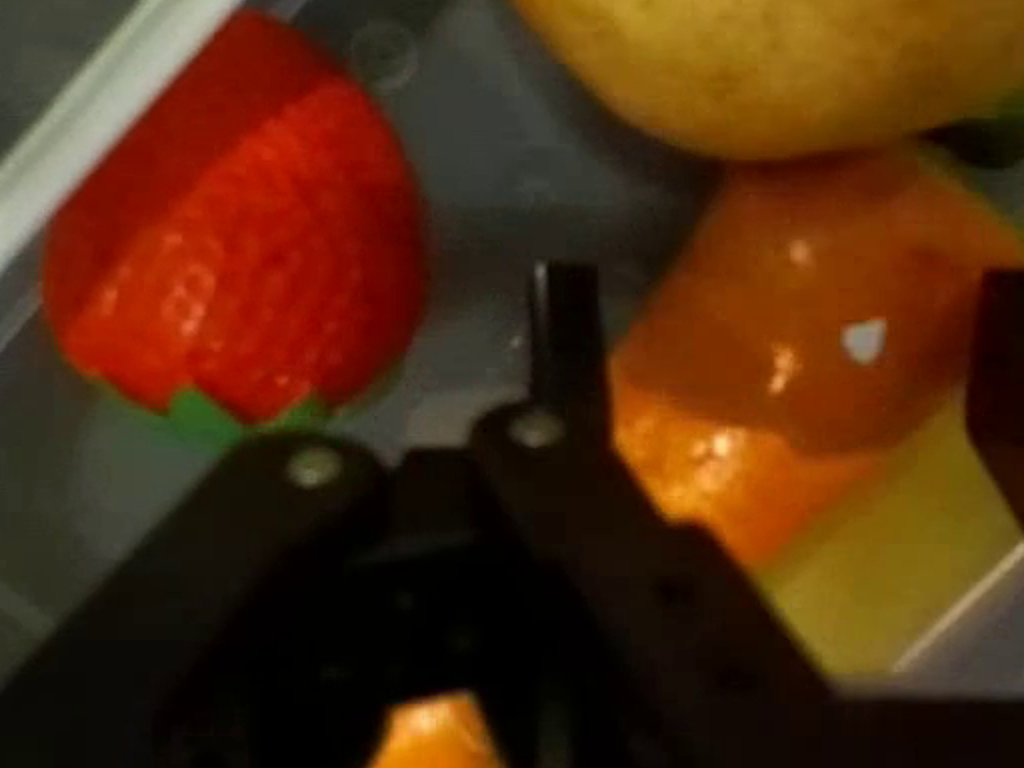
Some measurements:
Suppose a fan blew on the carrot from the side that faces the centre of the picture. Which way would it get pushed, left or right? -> Right
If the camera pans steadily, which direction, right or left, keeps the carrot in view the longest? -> Right
